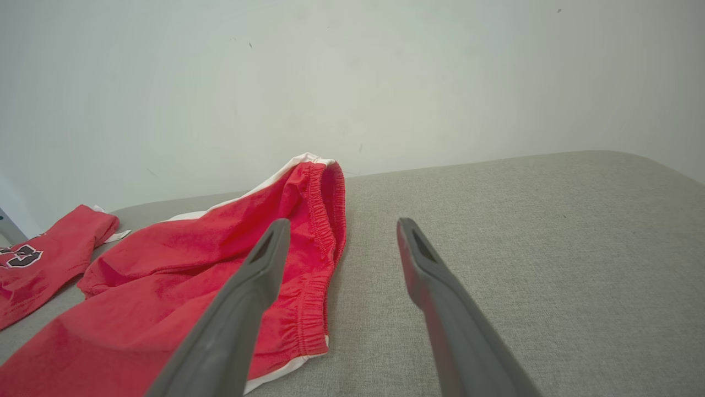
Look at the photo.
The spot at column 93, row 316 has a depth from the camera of 197 mm.
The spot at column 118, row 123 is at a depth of 628 mm.
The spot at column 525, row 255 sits 228 mm from the camera.
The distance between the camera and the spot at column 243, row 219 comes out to 247 mm.
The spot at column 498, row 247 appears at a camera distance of 240 mm.
